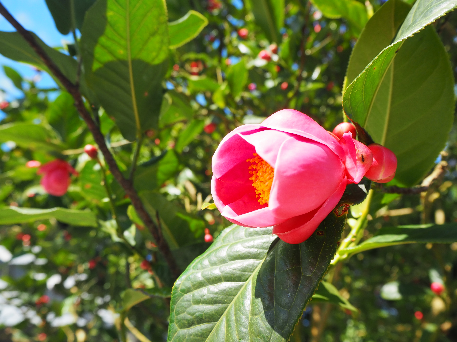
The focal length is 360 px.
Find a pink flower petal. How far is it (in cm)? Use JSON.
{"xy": [303, 177], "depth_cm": 11.1}
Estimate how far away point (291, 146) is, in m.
0.113
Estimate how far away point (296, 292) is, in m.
0.126
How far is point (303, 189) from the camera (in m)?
0.112
